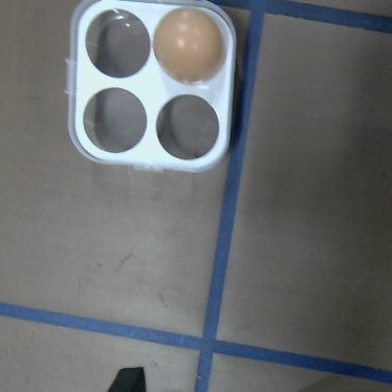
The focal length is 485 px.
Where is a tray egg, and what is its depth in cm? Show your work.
Position in the image: (189, 45)
Edges: (188, 7), (188, 82)
Span in pixels = 82 - 7 = 75 px
Physical span ≈ 4.2 cm
Depth = focal length * physical span / span in pixels = 485 * 4.2 / 75 = 27.2 cm
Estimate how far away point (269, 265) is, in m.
0.35
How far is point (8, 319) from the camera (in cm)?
36.0
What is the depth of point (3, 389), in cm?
36.7
